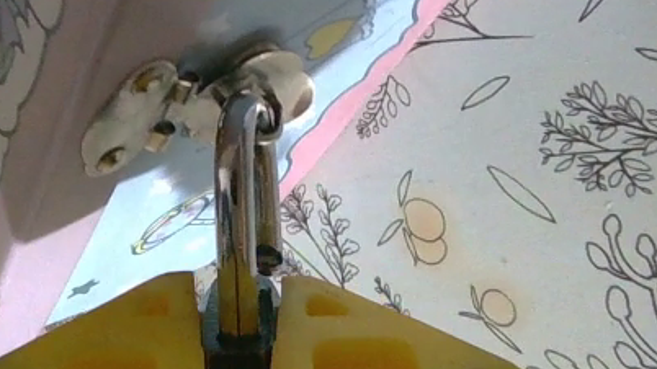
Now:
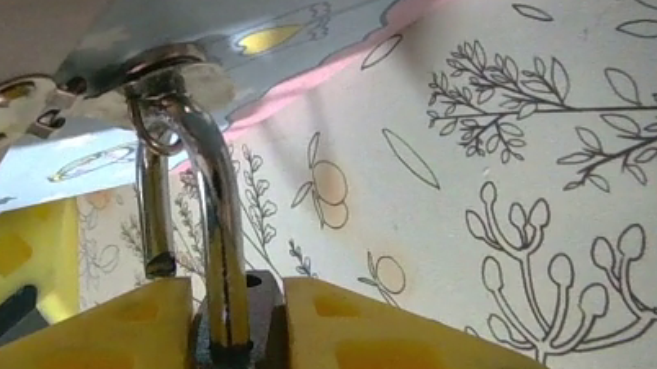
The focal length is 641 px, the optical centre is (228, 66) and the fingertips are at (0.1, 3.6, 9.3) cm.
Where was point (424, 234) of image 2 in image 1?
[537, 266]
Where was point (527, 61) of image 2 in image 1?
[653, 100]
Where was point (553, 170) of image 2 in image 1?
out of view
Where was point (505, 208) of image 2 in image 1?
[632, 239]
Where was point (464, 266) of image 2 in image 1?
[586, 296]
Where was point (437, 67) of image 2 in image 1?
[550, 107]
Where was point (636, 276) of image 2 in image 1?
out of view
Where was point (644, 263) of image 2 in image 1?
out of view
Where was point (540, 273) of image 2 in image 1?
out of view
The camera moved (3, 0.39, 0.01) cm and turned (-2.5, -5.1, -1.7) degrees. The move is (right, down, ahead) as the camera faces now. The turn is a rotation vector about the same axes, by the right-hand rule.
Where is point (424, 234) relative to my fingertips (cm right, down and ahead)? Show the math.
In image 1: (537, 266)
Lens distortion: small
Corrected for the turn = (537, 266) rotated by (2.5, 5.1, 1.7) degrees = (600, 255)
Disparity in x = 600 - 424 = 176 px
Pixels from centre = 600 - 228 = 372 px
Depth = (focal length * move right - pixels from centre * move ahead) / disparity = (641 * 3 - 372 * 0.01) / 176 = (1923 - 3.72) / 176 = 1919.28 / 176 = 10.9 cm
Right of the camera = (x - centre x) * depth / focal length = (424 - 228) * 10.9 / 641 = 3.3 cm
Down from the camera = (y - centre y) * depth / focal length = (234 - 66) * 10.9 / 641 = 2.9 cm
From the fingertips = (right, down, depth) - fingertips = (3.3, 2.9, 10.9) - (0.1, 3.6, 9.3) = (3.2, -0.7, 1.6) cm
If I closed now, would that point be between the fingertips? no
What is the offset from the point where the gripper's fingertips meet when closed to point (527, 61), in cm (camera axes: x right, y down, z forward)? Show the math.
In image 1: (653, 100)
Lens distortion: small
Corrected for the turn = (653, 100) rotated by (2.5, 5.1, 1.7) degrees = (739, 88)
Disparity in x = 739 - 527 = 212 px
Pixels from centre = 739 - 228 = 511 px
Depth = (focal length * move right - pixels from centre * move ahead) / disparity = (641 * 3 - 511 * 0.01) / 212 = (1923 - 5.11) / 212 = 1917.89 / 212 = 9.0 cm
Right of the camera = (x - centre x) * depth / focal length = (527 - 228) * 9.0 / 641 = 4.2 cm
Down from the camera = (y - centre y) * depth / focal length = (61 - 66) * 9.0 / 641 = -0.1 cm
From the fingertips = (right, down, depth) - fingertips = (4.2, -0.1, 9.0) - (0.1, 3.6, 9.3) = (4.1, -3.7, -0.3) cm
If I closed now, would that point be between the fingertips? no
